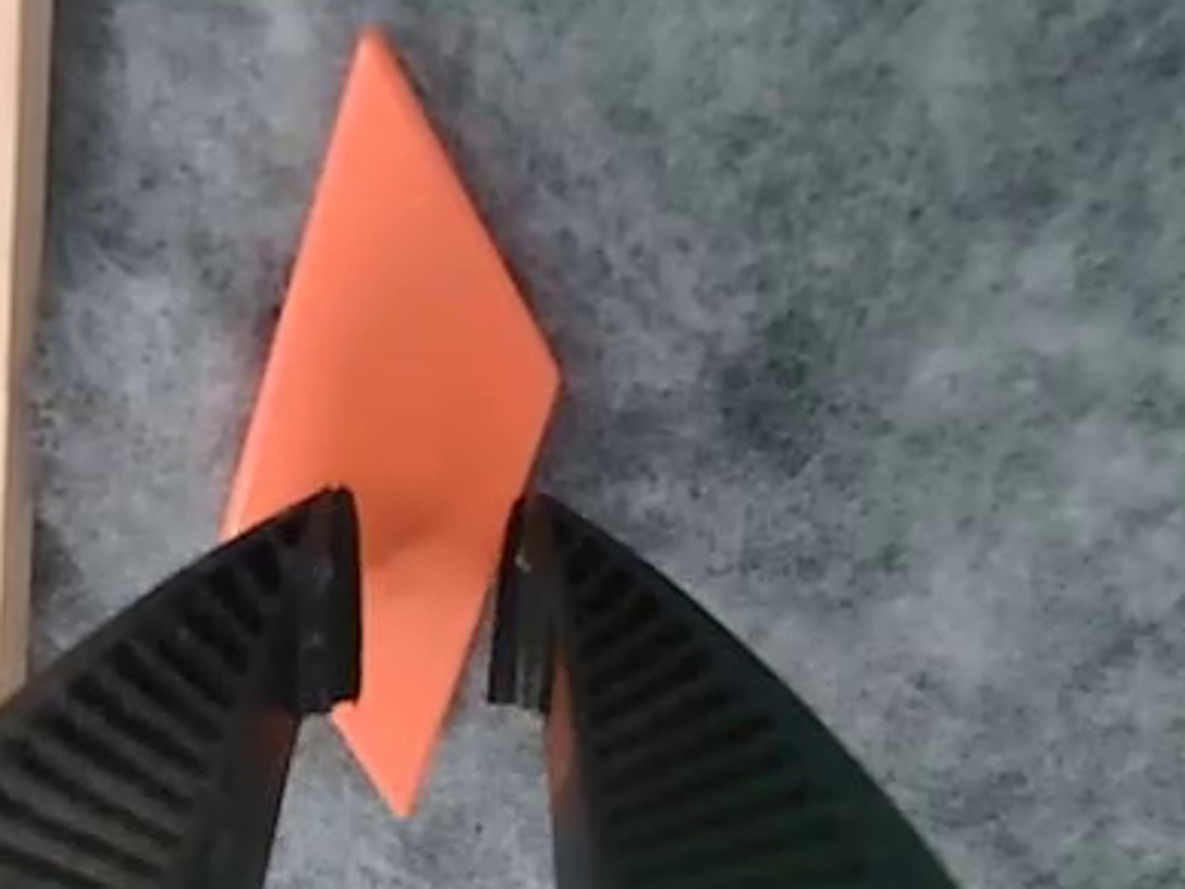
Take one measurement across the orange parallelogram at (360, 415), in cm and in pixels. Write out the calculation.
Real size ≈ 2.6 cm
Edges: (260, 387), (533, 465)
Apparent size = √((533 − 260)² + (465 − 387)²) = 284 px
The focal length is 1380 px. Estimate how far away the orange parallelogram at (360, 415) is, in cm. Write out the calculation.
Distance from the camera = focal length × real size ÷ apparent size = 1380 × 2.6 ÷ 284 = 12.6 cm
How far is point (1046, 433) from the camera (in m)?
0.13
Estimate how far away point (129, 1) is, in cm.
12.3
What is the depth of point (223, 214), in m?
0.13
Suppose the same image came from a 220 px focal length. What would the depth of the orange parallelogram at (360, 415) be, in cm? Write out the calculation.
Distance from the camera = focal length × real size ÷ apparent size = 220 × 2.6 ÷ 284 = 2.0 cm
